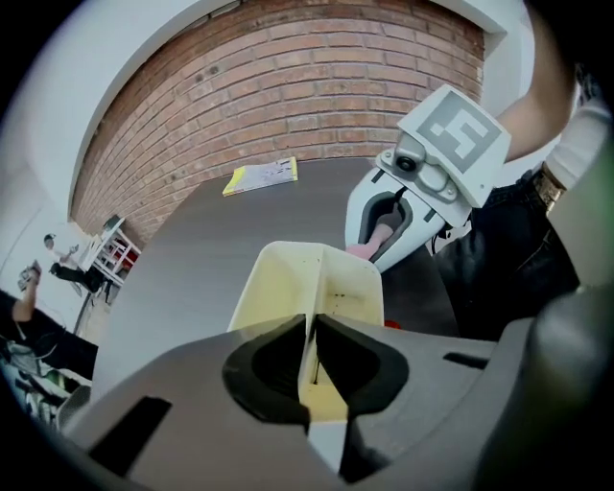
Prompt: Tell me which of the spot at pixel (271, 236) and the spot at pixel (286, 119) is more distant from the lens. Reply in plain English.
Response: Probably the spot at pixel (286, 119).

Prompt: What's the range from the camera to the spot at pixel (211, 164)? Reply in plain English.
Response: It's about 0.572 m away.

Prompt: Length of the straight line joining the spot at pixel (271, 236) and the spot at pixel (221, 203)? Reply in plain English.
Response: Looks like 0.279 m.

Prompt: The spot at pixel (329, 258) and the spot at pixel (221, 203): which of them is farther from the lens? Reply in plain English.
Response: The spot at pixel (221, 203).

Prompt: In terms of depth, which comes first from the camera: the spot at pixel (395, 341) or the spot at pixel (427, 290)? Reply in plain English.
Response: The closer one is the spot at pixel (395, 341).

Prompt: Distance, the spot at pixel (211, 164) to the spot at pixel (395, 341)? Reply in plain English.
Response: Estimated: 0.841 m.

Prompt: What is the direct line distance between the spot at pixel (329, 258) and the spot at pixel (286, 119)? Reply in plain English.
Response: 0.583 m or so.

